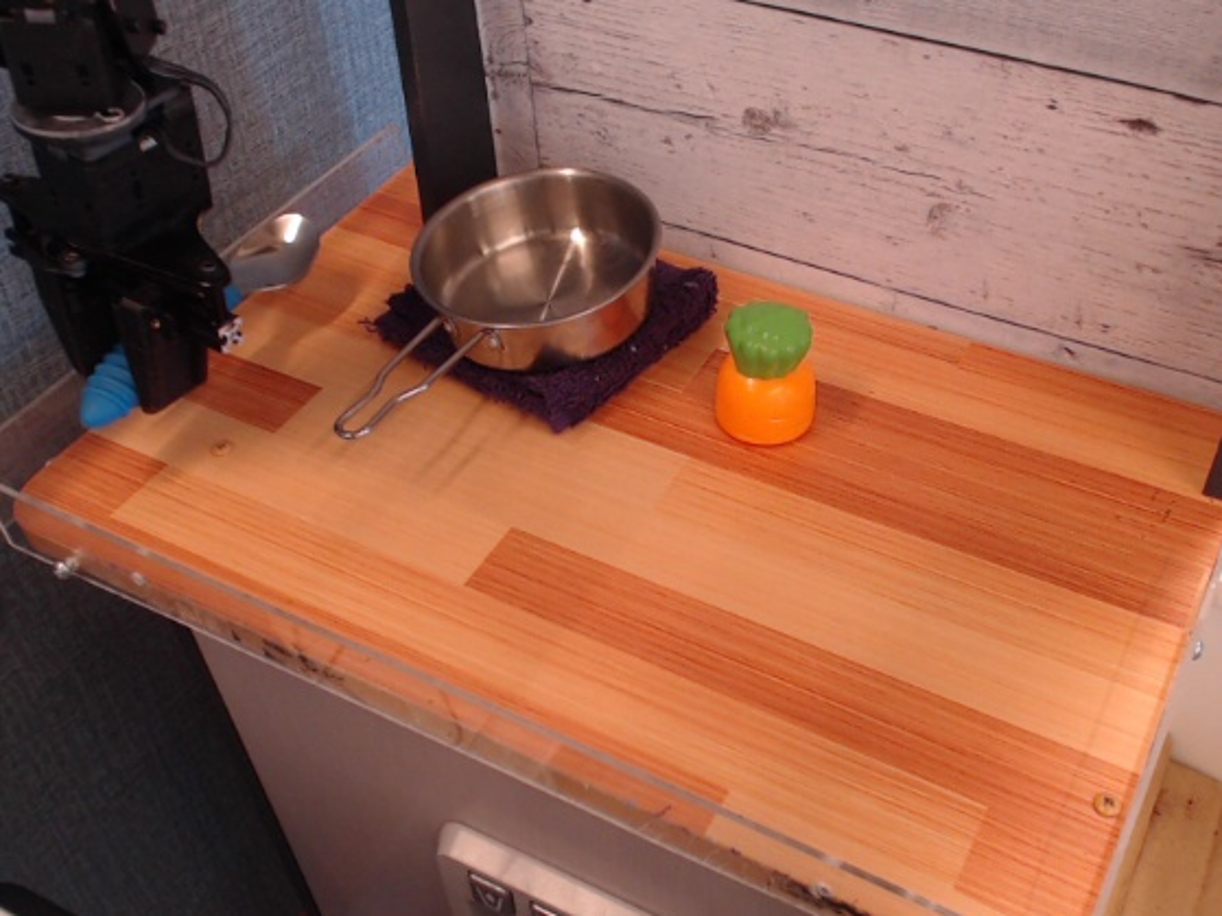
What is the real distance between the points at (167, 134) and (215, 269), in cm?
4.8
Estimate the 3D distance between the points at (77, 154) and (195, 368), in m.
0.094
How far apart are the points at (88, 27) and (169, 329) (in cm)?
10.3
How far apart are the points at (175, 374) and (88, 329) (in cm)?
3.7
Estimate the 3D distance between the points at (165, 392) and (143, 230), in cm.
5.8
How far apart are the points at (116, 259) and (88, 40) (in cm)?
7.3
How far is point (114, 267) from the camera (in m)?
0.465
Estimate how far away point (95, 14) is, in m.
0.395
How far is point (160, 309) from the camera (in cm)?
44.8
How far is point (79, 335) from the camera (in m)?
0.480
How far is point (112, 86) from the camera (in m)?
0.412
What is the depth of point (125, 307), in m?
0.449
